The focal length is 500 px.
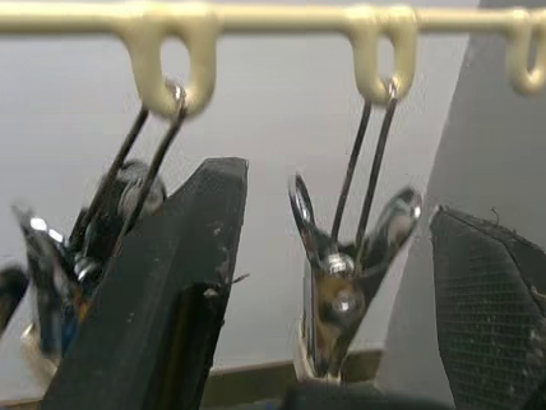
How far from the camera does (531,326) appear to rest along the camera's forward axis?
68 millimetres

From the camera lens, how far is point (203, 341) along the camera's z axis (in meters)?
0.069

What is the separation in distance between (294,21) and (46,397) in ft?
0.367

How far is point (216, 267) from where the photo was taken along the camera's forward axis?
0.226 ft

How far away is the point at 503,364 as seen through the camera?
71 mm

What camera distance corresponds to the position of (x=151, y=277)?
0.223 ft

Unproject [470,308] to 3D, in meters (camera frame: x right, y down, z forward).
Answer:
(0.033, 0.017, 0.083)

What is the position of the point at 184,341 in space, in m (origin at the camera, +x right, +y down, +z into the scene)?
(-0.011, 0.018, 0.067)

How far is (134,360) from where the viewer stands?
58mm

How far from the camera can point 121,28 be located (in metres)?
0.085

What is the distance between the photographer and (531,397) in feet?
0.210

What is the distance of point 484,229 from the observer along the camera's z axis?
8.7 centimetres

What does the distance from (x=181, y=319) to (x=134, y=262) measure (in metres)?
0.011

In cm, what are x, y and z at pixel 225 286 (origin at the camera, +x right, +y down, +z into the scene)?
(-0.6, 1.1, 6.8)

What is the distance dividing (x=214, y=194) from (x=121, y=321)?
29 mm
